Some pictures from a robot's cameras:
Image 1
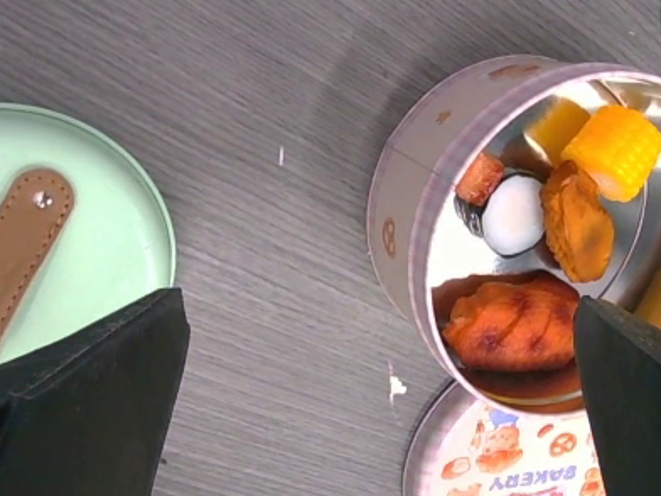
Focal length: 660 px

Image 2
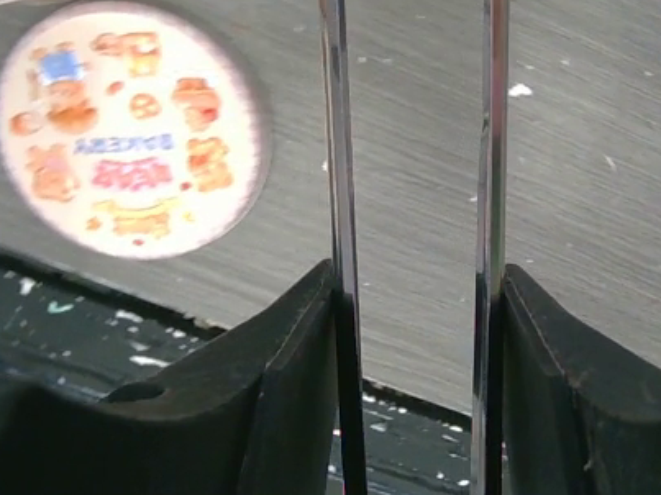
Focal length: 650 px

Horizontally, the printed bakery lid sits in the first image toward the right.
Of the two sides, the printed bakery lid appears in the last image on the left.
